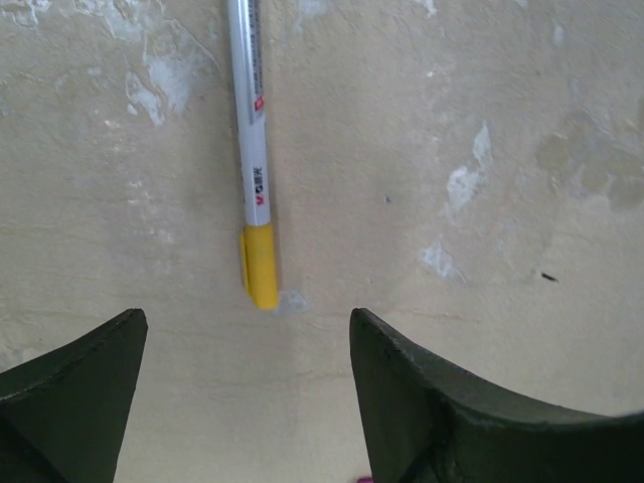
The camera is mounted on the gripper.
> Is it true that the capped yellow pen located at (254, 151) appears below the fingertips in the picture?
No.
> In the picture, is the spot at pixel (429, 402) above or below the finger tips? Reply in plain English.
The spot at pixel (429, 402) appears below the finger tips in the picture.
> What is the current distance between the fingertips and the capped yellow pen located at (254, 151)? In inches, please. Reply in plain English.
The distance from the fingertips to the capped yellow pen located at (254, 151) is 2.4 inches.
